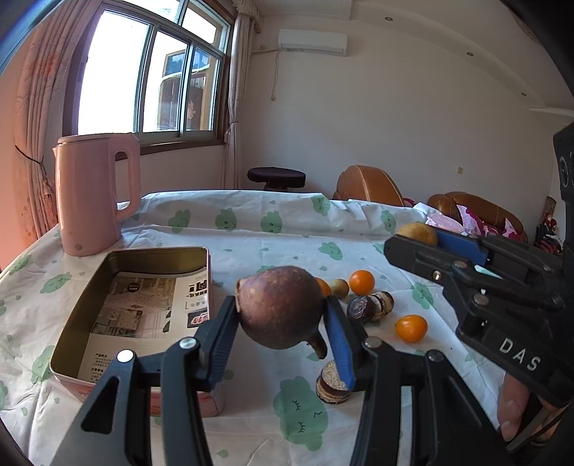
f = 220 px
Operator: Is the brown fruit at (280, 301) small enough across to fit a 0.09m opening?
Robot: yes
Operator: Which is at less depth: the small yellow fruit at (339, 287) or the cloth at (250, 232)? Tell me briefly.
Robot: The small yellow fruit is closer to the camera.
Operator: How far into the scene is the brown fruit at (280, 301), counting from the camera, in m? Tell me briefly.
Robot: Looks like 0.101m.
